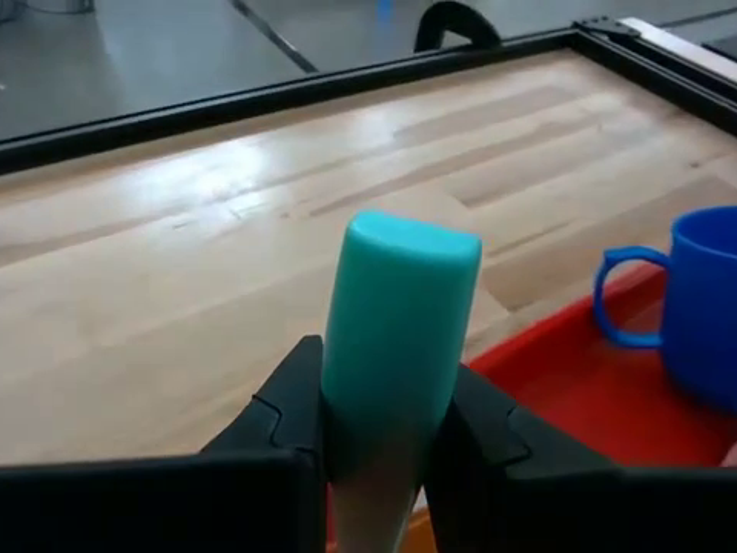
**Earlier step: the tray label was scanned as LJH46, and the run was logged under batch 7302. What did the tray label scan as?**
The tray label scanned as LJH46.

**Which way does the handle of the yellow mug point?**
The mug is blue; its handle points left.

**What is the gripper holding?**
It is holding an upright, rounded teal object that turns paler toward the bottom.

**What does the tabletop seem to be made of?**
The tabletop seems to be made of light-coloured wood.

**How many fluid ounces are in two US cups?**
Two US cups hold 16 US fluid ounces.

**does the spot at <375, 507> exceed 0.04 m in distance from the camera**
Yes.

